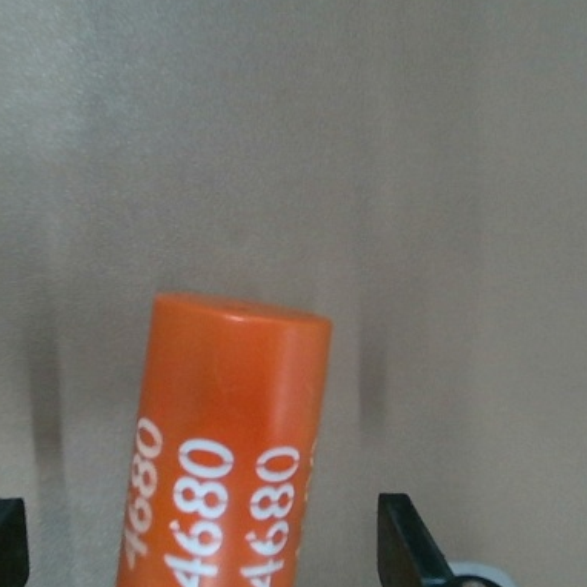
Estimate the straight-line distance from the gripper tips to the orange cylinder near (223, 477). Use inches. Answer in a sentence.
Distance from the claw tips to the orange cylinder near (223, 477) is estimated at 1.5 in.
